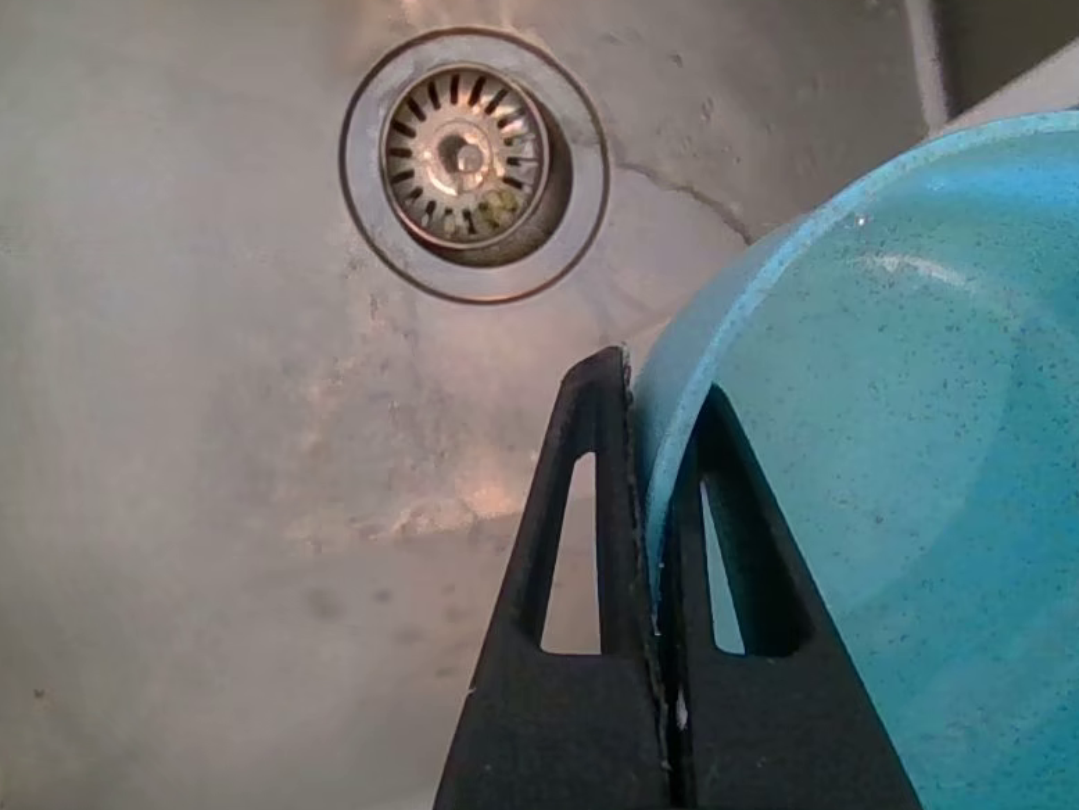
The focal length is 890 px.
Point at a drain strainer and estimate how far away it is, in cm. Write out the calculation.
Position in the image: (472, 139)
Edges: (474, 32), (474, 300)
Apparent size = 300 - 32 = 268 px
Actual size ≈ 11.6 cm
Depth = focal length * actual size / apparent size = 890 * 11.6 / 268 = 38.5 cm
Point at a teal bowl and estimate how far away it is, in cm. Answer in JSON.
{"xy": [1064, 358], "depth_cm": 18.0}
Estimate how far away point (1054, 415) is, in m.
0.18
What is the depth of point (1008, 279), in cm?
17.5
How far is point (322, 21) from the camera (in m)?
0.37
